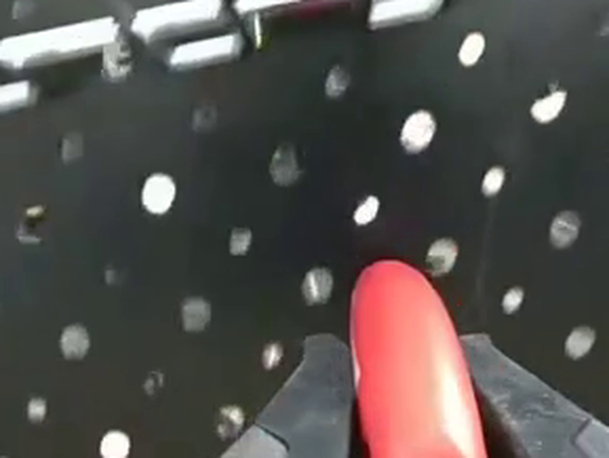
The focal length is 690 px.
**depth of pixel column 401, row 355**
Maybe 8.6 centimetres.

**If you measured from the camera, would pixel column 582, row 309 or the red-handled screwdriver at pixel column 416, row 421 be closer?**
The red-handled screwdriver at pixel column 416, row 421.

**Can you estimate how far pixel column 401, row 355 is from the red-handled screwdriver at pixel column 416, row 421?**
Estimated: 1.2 centimetres.

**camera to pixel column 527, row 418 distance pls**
Looks like 7.3 centimetres.

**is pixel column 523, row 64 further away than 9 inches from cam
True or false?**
False.

